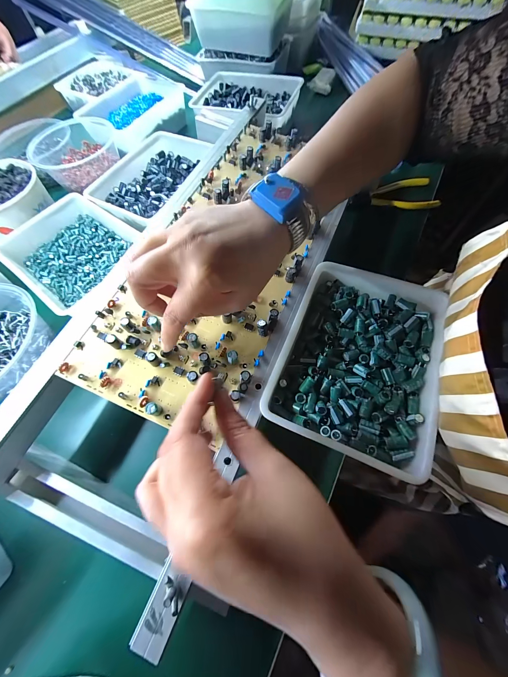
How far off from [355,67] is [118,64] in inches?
22.35

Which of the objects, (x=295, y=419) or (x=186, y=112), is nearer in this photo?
(x=295, y=419)

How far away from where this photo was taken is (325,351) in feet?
0.912

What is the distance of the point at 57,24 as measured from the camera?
0.599 meters

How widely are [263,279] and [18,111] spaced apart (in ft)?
2.659

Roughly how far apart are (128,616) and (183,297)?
327 millimetres

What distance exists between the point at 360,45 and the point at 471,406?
826 millimetres

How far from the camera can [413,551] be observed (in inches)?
22.45

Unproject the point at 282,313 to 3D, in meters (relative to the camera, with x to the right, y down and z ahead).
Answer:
(0.031, -0.028, 0.277)

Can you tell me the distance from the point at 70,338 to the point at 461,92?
1.344 feet

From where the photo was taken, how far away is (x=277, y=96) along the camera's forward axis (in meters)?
0.523

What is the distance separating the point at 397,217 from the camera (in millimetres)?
411

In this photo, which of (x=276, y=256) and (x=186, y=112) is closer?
(x=276, y=256)

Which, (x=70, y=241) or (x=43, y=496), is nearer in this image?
(x=43, y=496)

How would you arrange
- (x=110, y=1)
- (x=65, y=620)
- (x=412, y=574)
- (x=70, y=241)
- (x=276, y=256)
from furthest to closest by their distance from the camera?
(x=110, y=1) > (x=412, y=574) > (x=70, y=241) > (x=65, y=620) > (x=276, y=256)

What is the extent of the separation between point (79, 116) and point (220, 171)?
37.3 cm

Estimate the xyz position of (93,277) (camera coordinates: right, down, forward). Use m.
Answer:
(-0.228, -0.086, 0.353)

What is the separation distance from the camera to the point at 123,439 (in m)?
0.311

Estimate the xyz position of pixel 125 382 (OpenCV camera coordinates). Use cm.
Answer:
(-12.3, 4.2, 23.9)

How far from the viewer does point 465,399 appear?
0.178 meters

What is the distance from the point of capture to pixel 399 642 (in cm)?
12.0

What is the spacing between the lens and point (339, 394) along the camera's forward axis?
250mm

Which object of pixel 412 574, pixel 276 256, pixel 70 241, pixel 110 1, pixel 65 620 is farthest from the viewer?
pixel 110 1
